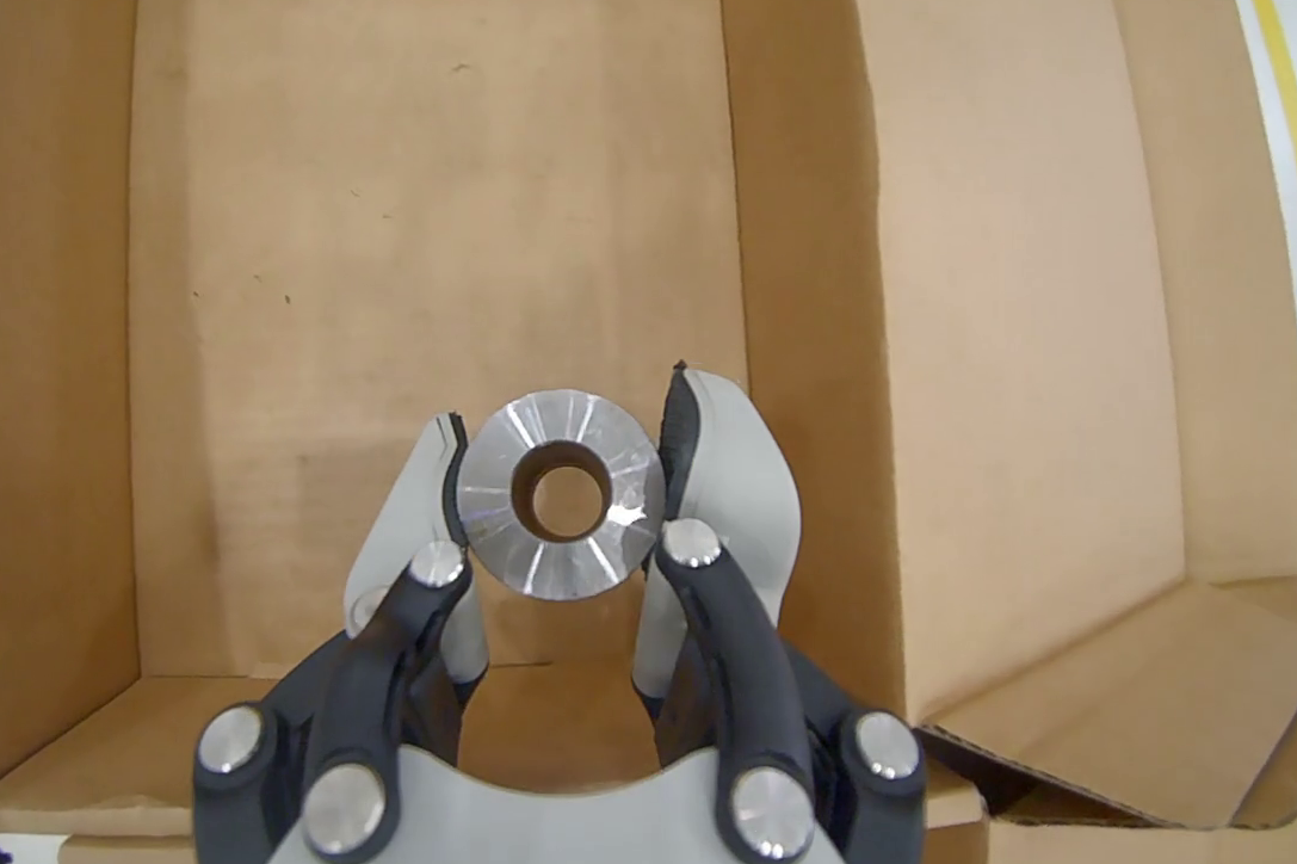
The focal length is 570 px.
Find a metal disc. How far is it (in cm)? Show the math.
Location: (537, 433)
Endpoints: (560, 389), (560, 599)
Size in pixels = 599 - 389 = 210 px
Actual size: about 4.0 cm
Depth = focal length * actual size / size in pixels = 570 * 4.0 / 210 = 10.9 cm
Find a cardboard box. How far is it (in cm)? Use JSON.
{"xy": [335, 127], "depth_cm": 18.7}
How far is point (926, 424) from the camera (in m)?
0.138
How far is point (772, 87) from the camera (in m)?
0.172
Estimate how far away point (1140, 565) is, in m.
0.201
